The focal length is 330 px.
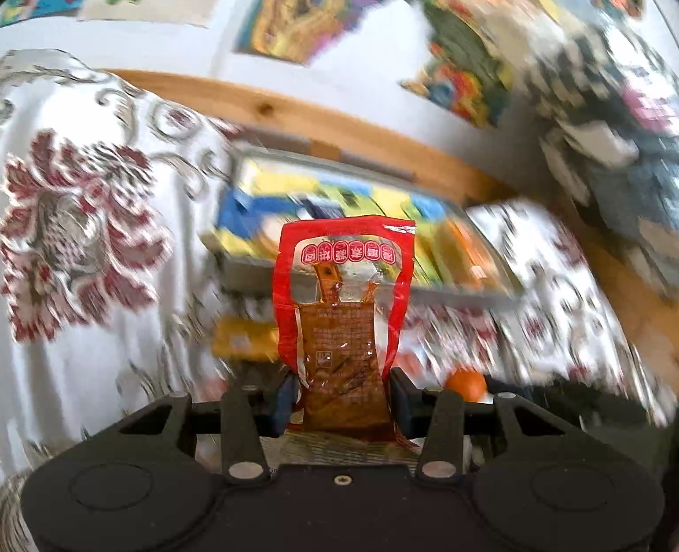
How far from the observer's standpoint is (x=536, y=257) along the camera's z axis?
1.462 ft

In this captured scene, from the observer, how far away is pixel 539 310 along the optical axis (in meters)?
0.40

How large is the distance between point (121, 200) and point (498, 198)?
643 mm

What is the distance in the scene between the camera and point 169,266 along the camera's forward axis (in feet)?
0.74

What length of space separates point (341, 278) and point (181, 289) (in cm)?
14.8

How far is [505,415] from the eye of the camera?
7.8 cm

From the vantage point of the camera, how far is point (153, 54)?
381 millimetres

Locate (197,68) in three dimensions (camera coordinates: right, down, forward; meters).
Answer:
(-0.229, -0.340, 0.419)

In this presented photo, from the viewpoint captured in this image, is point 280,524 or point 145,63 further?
point 145,63

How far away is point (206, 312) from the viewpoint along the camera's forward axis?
10.19 inches

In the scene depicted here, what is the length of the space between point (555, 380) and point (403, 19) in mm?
594

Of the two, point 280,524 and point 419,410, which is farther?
point 419,410

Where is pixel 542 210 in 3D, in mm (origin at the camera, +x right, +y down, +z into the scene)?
(365, -124, 507)

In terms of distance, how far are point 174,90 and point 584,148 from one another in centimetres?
62.8

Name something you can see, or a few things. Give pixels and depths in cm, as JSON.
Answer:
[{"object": "metal tray", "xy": [453, 292], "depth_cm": 32.4}, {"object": "red snack packet", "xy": [343, 310], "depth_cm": 13.4}]

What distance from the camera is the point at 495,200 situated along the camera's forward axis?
61.0cm

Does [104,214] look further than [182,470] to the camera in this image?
Yes

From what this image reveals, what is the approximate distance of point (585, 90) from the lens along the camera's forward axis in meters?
0.32
